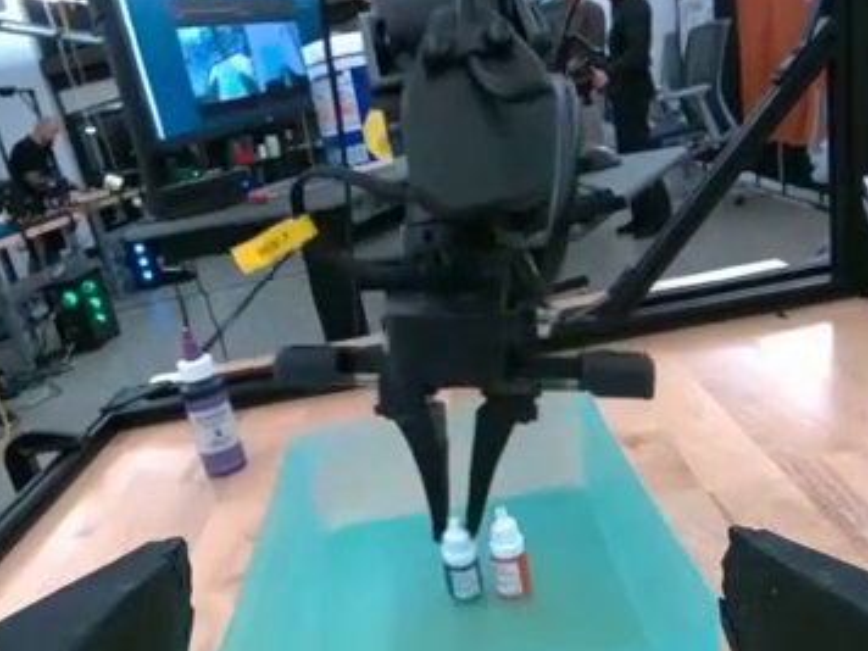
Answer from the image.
Input: Shift the hand to face the held bottle at (459, 566): how much over and up or down?
Output: right: 3.2 cm, down: 16.0 cm
Input: Is the held bottle at (459, 566) beyond where the jaws end up after a 10 cm advance along their pointing direction?
Output: yes
